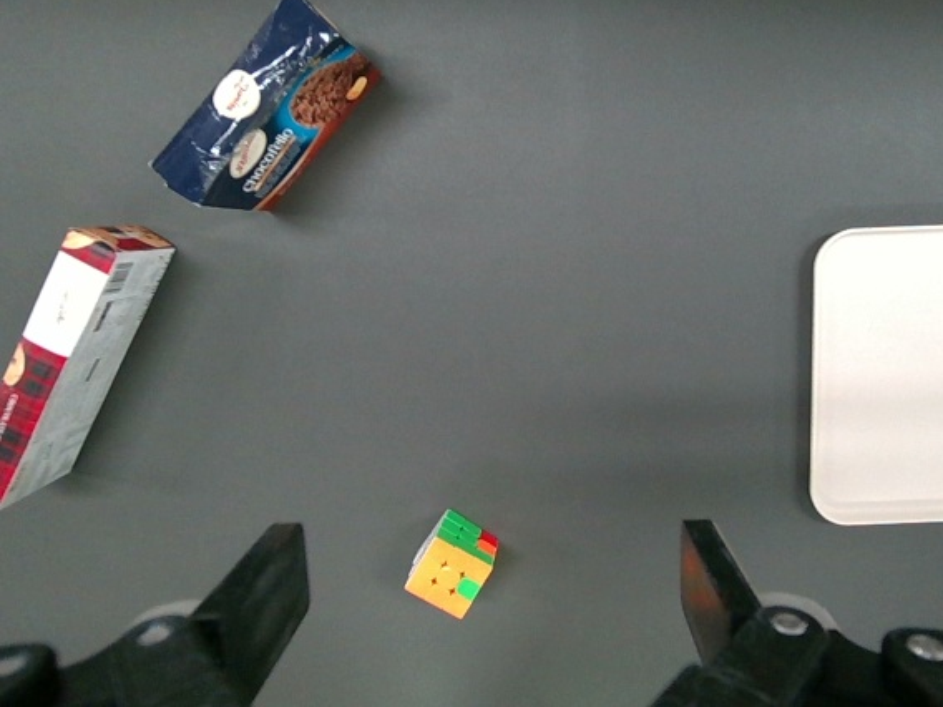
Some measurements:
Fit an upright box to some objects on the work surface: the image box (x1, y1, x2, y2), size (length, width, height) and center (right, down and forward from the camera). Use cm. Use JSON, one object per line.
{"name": "colorful puzzle cube", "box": [405, 510, 498, 619], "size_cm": [6.5, 5.9, 6.0], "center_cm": [-1.5, 17.6, 57.9]}

